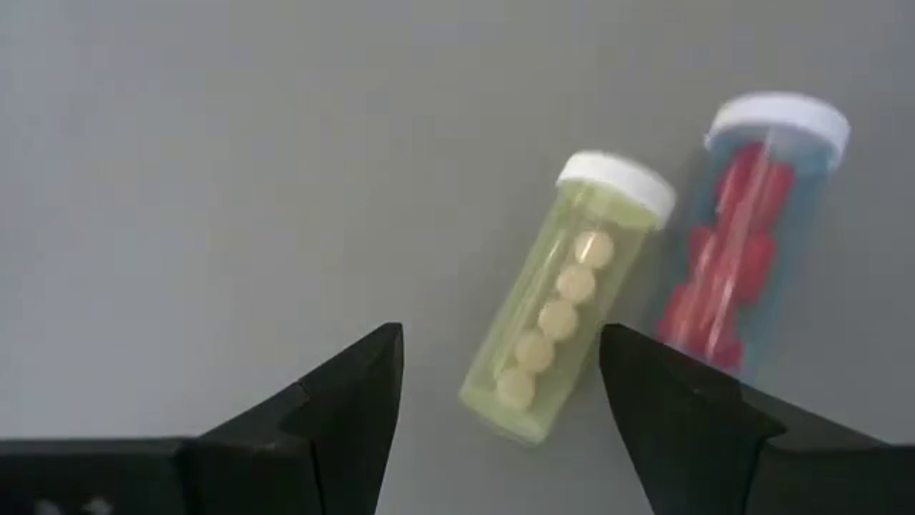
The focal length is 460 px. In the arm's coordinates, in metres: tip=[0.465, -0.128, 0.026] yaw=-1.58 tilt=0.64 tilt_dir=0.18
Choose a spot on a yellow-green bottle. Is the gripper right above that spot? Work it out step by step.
Yellow-green bottle: at (571, 292)
Spot straight below the gripper: (506, 345)
Offset right in the image: about 0.016 m
Offset up in the image: about 0.012 m
Image right, in the arm's axes = (cos(yaw), sin(yaw)) = (cos(-1.58), sin(-1.58)) = (-0.009, -1.000)
Image up, in the arm's axes = (-sin(yaw), cos(yaw)) = (1.000, -0.009)
Move = offset right * image right + offset up * image up = 0.016 * (-0.009, -1.000) + 0.012 * (1.000, -0.009) = (0.012, -0.016) m
New position = tip + move = (0.465, -0.128) + (0.012, -0.016) = (0.477, -0.144) m
Length of the move = sqrt(0.012^2 + (-0.016)^2) = 0.02000 m
Lined up (within 0.02 m)? 0.02000 >= 0.02, so no
